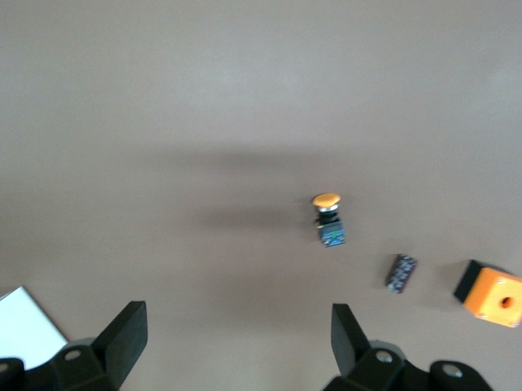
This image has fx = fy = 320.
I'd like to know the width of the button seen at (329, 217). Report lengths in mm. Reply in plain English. The button seen at (329, 217) measures 37 mm across.
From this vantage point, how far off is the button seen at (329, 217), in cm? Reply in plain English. The distance from the camera to the button seen at (329, 217) is 49.3 cm.
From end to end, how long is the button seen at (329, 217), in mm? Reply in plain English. Measured end to end, the button seen at (329, 217) is approximately 86 mm.
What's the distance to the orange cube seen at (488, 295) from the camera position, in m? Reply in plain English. In this image, the depth of the orange cube seen at (488, 295) is roughly 0.496 m.
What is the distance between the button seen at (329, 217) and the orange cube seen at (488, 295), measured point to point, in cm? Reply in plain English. From the button seen at (329, 217) to the orange cube seen at (488, 295) it is 28.4 cm.
